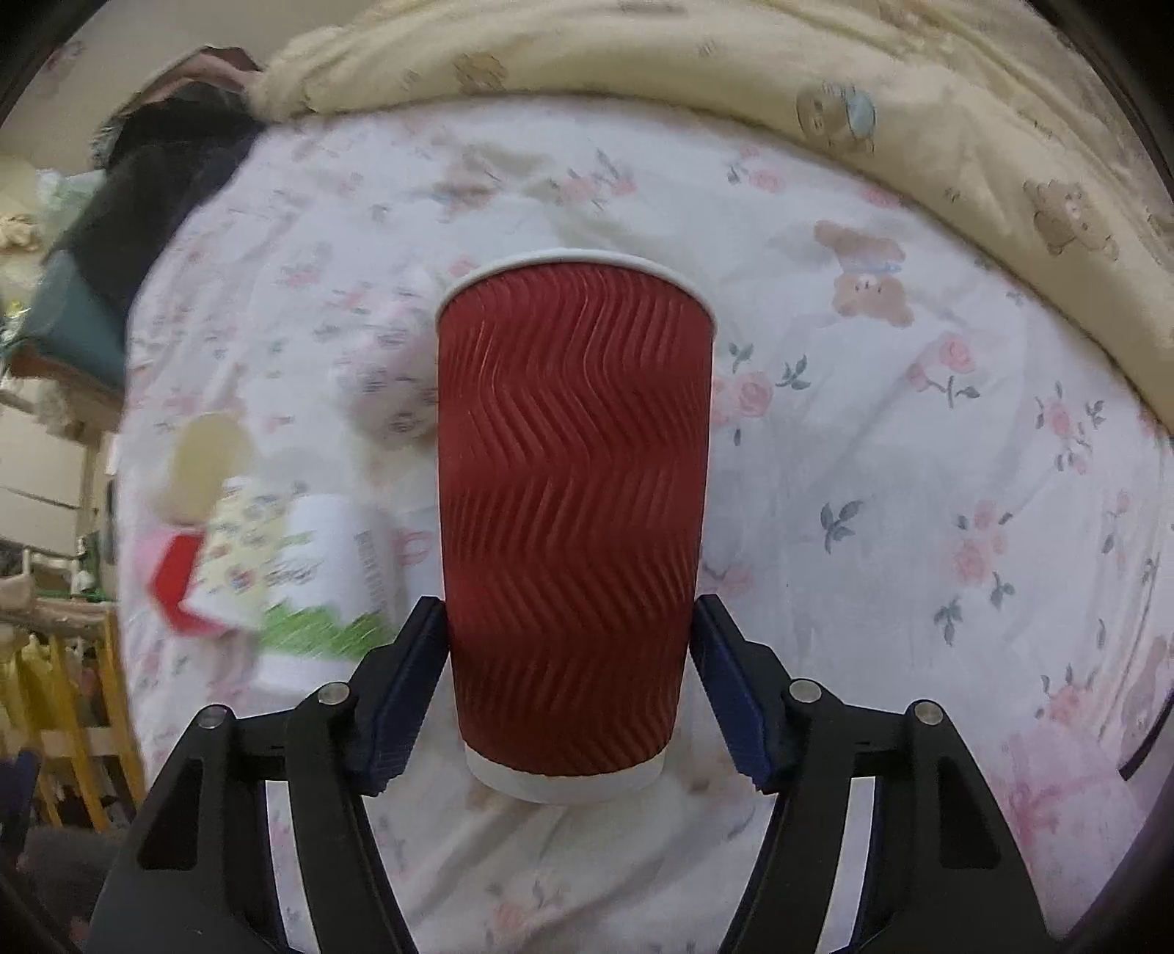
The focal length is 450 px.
[request] The tall red ribbed cup: how wide in inches? Tell me briefly.
[reply] Roughly 2.5 inches.
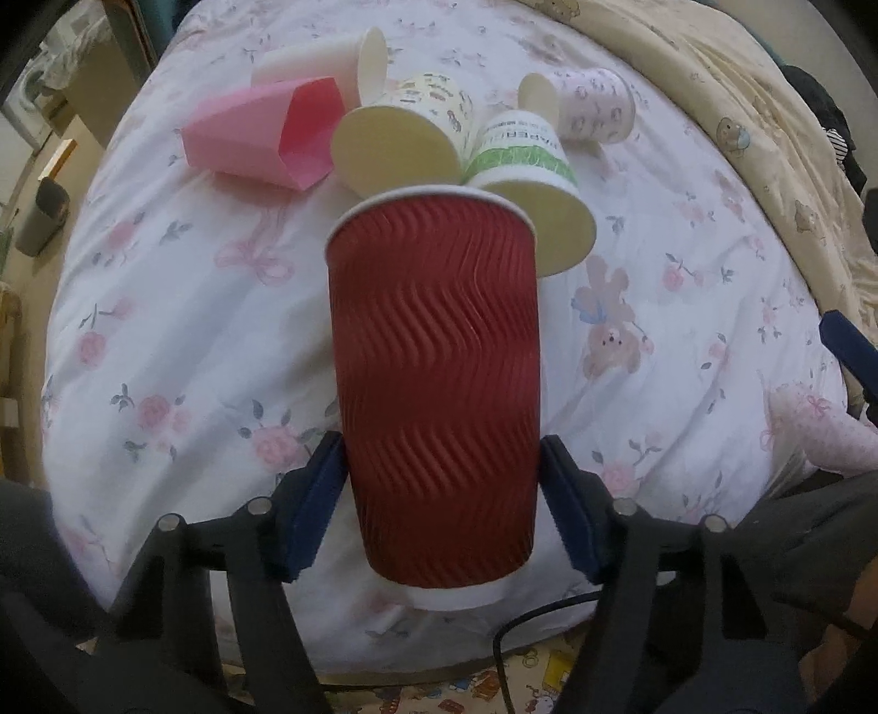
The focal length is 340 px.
[request] The red ribbed paper cup: how wide in inches? Tell me briefly.
[reply] Roughly 2.6 inches.
